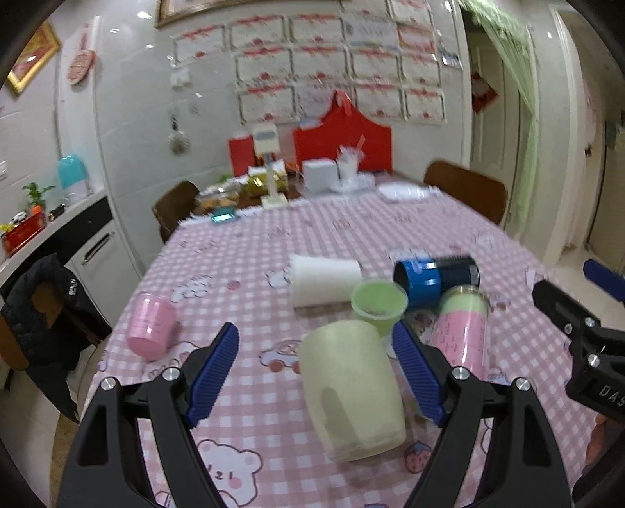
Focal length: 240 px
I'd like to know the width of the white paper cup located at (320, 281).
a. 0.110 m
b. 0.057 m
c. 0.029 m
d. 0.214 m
b. 0.057 m
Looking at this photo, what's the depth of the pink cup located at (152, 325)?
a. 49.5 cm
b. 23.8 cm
b. 23.8 cm
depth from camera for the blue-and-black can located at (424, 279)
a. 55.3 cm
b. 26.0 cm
b. 26.0 cm
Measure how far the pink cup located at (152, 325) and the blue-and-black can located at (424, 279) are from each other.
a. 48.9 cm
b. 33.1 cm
b. 33.1 cm
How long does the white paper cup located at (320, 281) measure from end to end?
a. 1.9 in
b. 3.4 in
b. 3.4 in
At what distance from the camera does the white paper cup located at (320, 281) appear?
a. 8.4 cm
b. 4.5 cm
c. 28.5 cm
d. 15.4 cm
c. 28.5 cm
